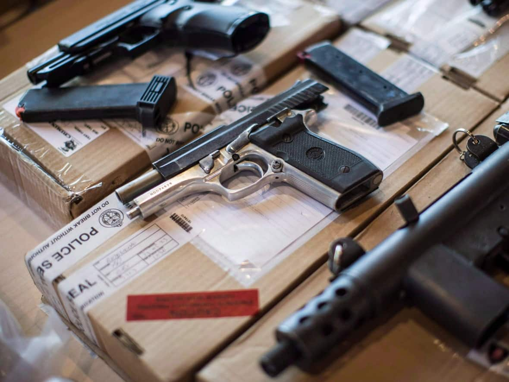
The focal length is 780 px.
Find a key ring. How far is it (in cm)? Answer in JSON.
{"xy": [457, 146], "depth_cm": 63.5}
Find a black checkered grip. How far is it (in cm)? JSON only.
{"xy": [315, 155], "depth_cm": 60.6}
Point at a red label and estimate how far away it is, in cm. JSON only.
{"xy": [193, 304], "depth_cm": 55.7}
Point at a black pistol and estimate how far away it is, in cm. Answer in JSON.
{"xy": [263, 157], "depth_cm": 62.1}
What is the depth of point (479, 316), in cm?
50.5
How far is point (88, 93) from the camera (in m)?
0.687
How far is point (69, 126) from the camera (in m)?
0.679
